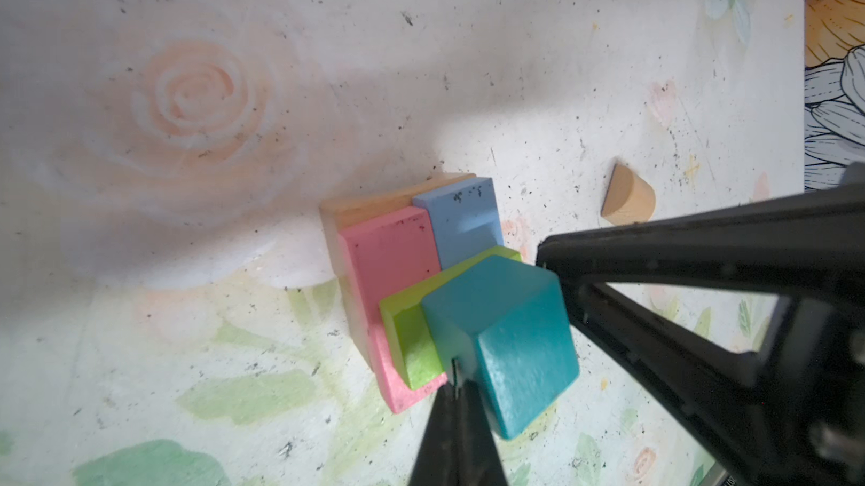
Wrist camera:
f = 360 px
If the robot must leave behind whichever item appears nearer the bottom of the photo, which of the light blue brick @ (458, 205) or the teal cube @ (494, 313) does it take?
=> the light blue brick
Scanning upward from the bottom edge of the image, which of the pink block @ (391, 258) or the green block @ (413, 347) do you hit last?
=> the pink block
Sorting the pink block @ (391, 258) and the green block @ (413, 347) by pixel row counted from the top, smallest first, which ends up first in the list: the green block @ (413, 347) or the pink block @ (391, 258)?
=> the pink block
